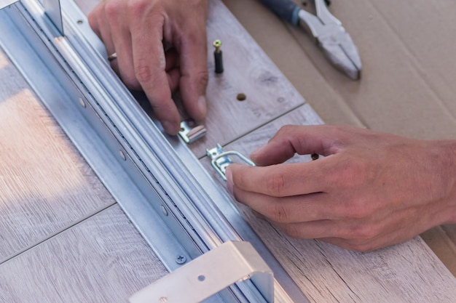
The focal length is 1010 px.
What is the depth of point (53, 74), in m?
0.72
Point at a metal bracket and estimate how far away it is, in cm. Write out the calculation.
Position in the image: (224, 159)
Endpoints: (206, 154), (254, 163)
Apparent size = sqrt((254 - 206)^2 + (163 - 154)^2) = 49 px
Physical size ≈ 3.3 cm
Depth = focal length * physical size / apparent size = 1010 * 3.3 / 49 = 68.0 cm
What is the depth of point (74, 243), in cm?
64.8
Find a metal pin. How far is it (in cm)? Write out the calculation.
Position in the image: (218, 56)
Endpoints: (217, 39), (219, 73)
Apparent size = sqrt((219 - 217)^2 + (73 - 39)^2) = 34 px
Physical size ≈ 2.4 cm
Depth = focal length * physical size / apparent size = 1010 * 2.4 / 34 = 71.3 cm
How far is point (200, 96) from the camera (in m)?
0.71
